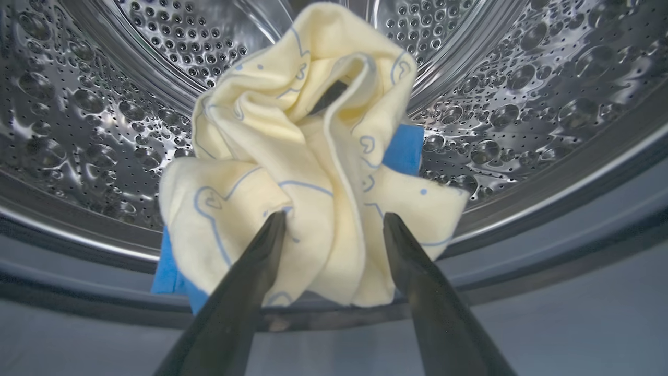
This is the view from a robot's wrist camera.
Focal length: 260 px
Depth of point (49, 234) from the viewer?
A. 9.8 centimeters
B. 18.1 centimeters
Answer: A
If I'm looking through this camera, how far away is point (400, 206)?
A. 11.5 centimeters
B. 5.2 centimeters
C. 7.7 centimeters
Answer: A
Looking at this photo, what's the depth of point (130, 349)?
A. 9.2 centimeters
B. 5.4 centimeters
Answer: A
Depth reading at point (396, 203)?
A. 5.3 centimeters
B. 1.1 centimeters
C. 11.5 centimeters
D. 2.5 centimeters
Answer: C
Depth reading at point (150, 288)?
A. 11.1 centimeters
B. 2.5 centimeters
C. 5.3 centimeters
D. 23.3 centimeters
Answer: A
